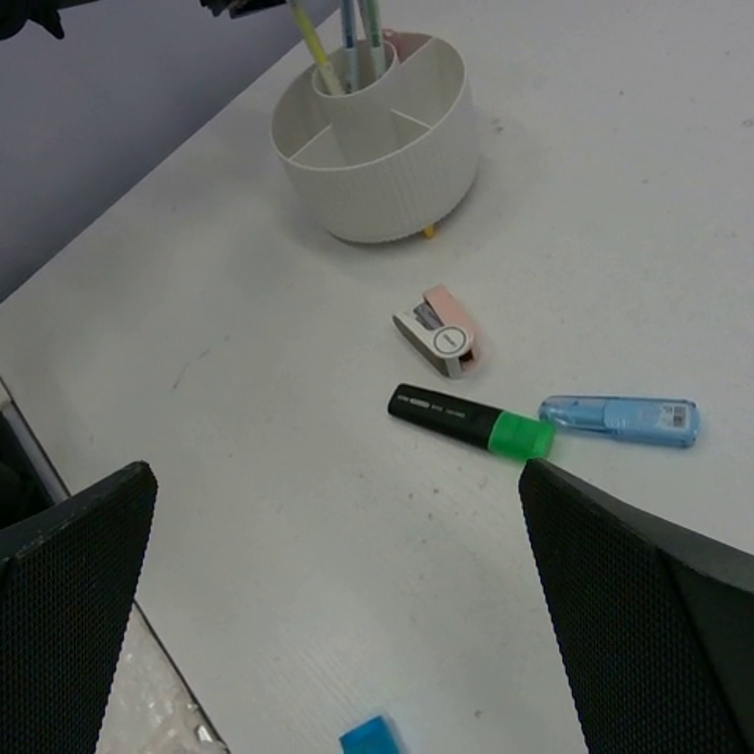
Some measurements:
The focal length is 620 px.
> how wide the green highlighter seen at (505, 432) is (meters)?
approximately 0.024 m
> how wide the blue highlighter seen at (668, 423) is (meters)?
approximately 0.024 m
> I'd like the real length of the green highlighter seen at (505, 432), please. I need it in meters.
approximately 0.104 m
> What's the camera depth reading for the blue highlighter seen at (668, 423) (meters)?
approximately 0.339 m
